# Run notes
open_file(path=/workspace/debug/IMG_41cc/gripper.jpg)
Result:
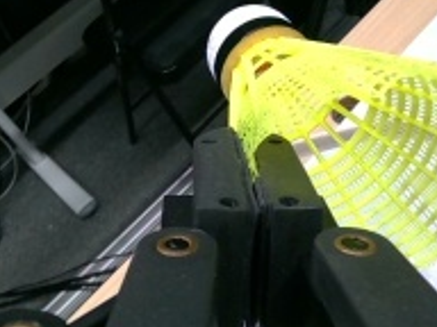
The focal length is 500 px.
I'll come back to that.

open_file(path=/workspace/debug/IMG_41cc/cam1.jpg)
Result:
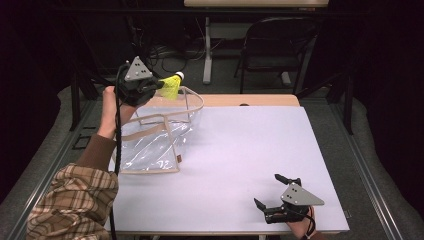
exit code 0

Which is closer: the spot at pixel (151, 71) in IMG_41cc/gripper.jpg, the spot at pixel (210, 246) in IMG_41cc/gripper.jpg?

The spot at pixel (210, 246) in IMG_41cc/gripper.jpg.

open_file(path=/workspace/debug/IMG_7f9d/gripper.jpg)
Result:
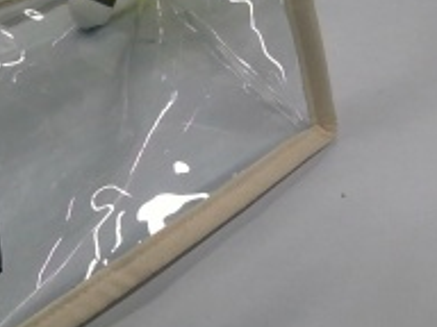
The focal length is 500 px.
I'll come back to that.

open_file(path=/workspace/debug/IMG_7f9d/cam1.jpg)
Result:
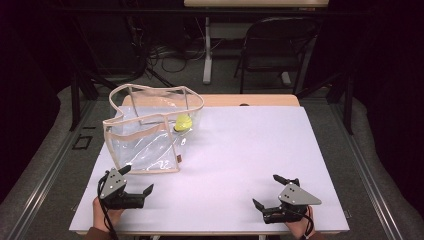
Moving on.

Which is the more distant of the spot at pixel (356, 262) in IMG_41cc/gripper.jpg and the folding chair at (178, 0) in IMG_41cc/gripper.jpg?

The folding chair at (178, 0) in IMG_41cc/gripper.jpg, by depth.

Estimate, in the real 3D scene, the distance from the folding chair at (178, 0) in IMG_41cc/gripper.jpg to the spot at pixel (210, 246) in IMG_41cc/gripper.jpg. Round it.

Roughly 1.3 m in a straight line.

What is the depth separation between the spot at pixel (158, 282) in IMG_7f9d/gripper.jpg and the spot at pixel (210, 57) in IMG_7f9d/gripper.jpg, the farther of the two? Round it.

My estimate is 0.1 m.

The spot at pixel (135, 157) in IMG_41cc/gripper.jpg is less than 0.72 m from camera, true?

no

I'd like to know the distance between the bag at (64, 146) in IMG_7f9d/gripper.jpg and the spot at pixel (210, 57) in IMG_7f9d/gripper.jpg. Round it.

Roughly 0.1 m.

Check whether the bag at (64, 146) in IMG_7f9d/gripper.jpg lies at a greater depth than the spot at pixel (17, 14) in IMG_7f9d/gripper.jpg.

no

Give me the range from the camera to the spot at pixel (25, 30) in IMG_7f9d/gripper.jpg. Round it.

The spot at pixel (25, 30) in IMG_7f9d/gripper.jpg sits about 0.3 m away.

